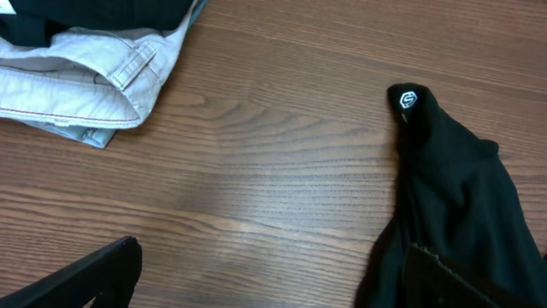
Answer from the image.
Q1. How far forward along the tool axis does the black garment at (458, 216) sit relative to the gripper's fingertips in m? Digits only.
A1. 0.136

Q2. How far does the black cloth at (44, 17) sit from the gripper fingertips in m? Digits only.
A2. 0.224

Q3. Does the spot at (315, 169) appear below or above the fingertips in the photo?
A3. Above.

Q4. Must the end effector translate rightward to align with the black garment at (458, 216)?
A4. Yep.

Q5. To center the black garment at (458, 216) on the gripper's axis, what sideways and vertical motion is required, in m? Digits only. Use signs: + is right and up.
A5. 0.173, -0.094

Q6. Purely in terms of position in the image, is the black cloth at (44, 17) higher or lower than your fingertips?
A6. Higher.

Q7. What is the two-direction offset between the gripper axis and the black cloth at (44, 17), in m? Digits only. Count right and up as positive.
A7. -0.158, 0.074

